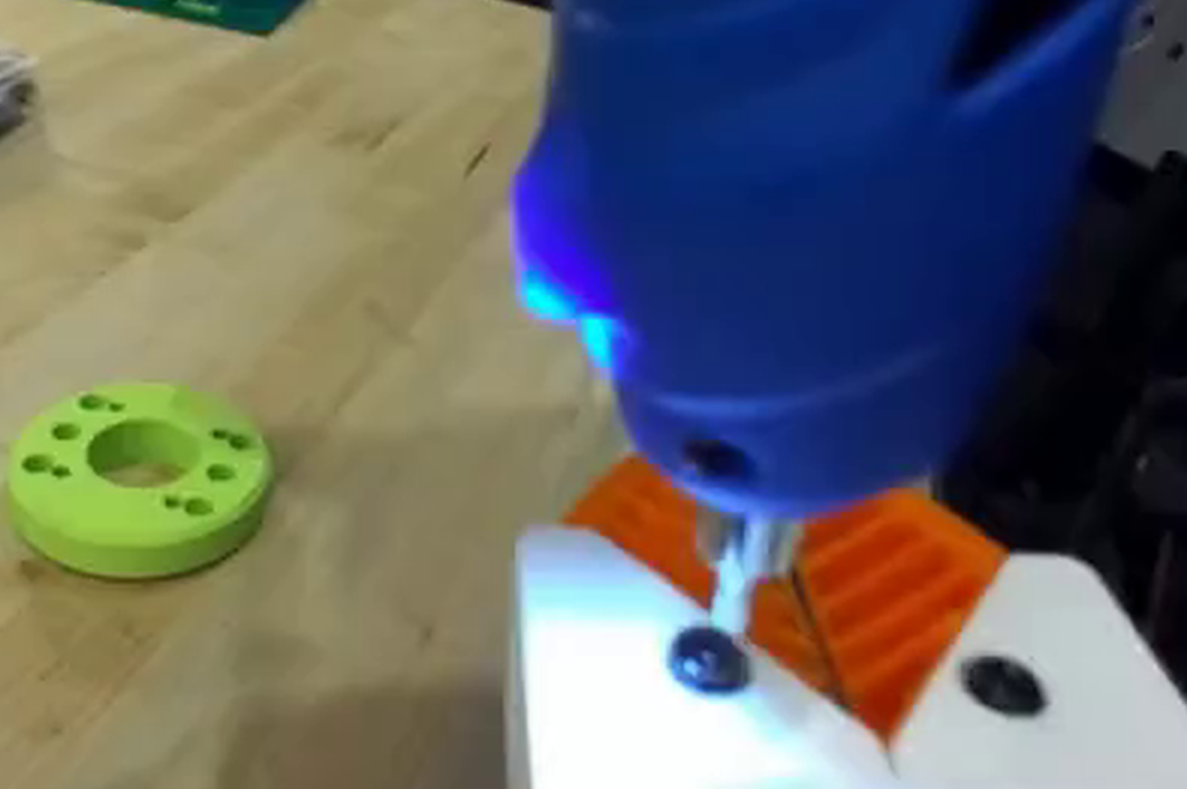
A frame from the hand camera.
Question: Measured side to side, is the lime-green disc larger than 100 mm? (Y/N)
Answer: N

